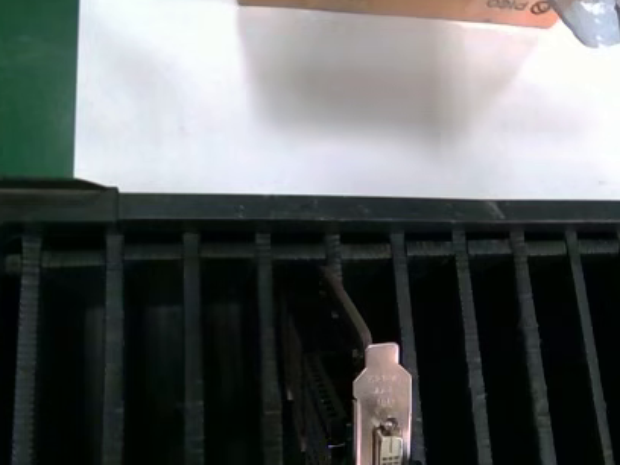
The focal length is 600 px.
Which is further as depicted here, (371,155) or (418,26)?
(418,26)

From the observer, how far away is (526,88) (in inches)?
21.54

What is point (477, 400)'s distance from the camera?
33.0cm

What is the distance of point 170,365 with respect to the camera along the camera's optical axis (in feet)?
1.26

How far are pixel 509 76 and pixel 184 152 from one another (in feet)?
1.00

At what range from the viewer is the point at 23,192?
29.2 centimetres

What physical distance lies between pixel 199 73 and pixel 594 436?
38.9 centimetres

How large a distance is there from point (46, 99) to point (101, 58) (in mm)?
780

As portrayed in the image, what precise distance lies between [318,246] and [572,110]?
1.134 ft

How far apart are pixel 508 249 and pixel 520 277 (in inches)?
0.74

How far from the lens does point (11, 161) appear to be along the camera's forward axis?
1.12m

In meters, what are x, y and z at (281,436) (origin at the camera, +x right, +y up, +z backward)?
(-0.015, -0.109, -0.313)

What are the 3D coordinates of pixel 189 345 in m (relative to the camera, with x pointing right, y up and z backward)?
(-0.062, -0.059, -0.309)

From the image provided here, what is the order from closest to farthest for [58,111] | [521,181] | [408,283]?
1. [408,283]
2. [521,181]
3. [58,111]

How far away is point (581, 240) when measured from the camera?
1.239ft

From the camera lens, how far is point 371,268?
1.145 ft

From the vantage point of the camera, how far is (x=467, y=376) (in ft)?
1.10

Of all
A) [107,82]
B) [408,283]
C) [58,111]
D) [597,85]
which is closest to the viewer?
[408,283]

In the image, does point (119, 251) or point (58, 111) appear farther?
point (58, 111)

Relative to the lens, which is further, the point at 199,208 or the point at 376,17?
the point at 376,17

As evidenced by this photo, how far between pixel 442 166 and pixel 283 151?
0.14m

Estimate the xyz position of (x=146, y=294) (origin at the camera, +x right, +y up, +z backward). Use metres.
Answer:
(-0.097, -0.037, -0.361)

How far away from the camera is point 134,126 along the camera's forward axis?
468 millimetres
